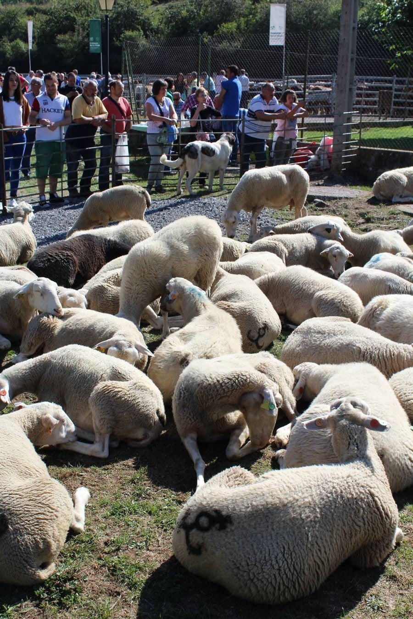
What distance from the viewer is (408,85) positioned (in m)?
20.7

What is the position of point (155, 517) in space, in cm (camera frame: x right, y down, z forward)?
(-27, 109, 347)

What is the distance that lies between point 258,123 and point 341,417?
34.9 ft

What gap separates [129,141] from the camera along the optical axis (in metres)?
17.9

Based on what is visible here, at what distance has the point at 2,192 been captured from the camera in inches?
419

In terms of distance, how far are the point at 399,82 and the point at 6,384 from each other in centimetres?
2313

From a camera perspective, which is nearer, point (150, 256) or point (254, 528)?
point (254, 528)

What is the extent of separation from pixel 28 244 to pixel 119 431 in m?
4.84

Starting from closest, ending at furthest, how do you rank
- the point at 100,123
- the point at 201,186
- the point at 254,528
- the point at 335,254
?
the point at 254,528 → the point at 335,254 → the point at 100,123 → the point at 201,186

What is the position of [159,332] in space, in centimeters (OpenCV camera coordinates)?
(-44, 22, 625)

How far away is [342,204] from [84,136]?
15.2 feet

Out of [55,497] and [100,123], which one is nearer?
[55,497]

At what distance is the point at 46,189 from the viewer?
12.8m

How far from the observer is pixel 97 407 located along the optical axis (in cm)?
406

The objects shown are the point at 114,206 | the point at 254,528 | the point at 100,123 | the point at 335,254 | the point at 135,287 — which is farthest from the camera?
the point at 100,123

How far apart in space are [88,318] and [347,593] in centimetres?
306

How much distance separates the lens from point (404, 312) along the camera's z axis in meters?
5.32

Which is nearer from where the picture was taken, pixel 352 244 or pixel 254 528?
pixel 254 528

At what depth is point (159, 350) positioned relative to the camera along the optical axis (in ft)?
15.9

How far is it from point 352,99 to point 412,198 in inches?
145

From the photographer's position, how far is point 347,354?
15.6 ft

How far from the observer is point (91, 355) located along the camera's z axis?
14.7 feet

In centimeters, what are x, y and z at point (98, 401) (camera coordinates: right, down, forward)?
(-66, 56, 407)
